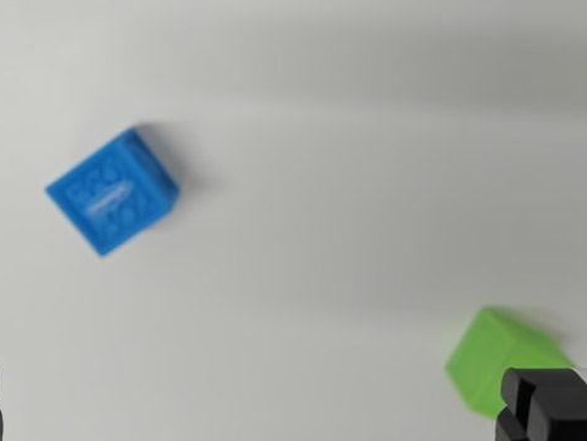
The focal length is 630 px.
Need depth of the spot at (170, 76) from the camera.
40.2 cm
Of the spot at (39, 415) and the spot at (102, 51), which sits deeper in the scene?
The spot at (39, 415)
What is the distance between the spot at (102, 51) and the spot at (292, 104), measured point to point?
12.5 cm
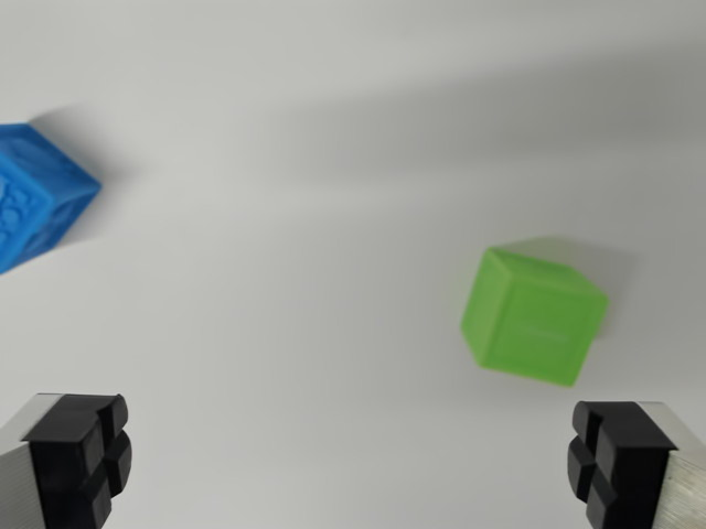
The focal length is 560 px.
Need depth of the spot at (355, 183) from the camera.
32.7 cm
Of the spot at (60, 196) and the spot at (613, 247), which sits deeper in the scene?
The spot at (613, 247)
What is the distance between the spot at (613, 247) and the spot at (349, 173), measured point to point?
16.5 cm
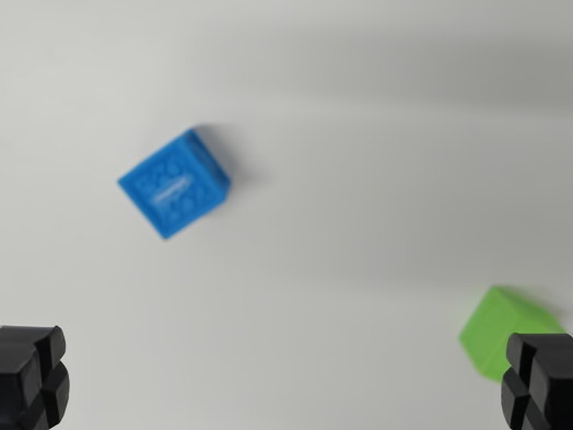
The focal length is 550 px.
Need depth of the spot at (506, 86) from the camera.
41.4 cm
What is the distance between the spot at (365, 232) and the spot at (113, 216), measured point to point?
20.1 cm
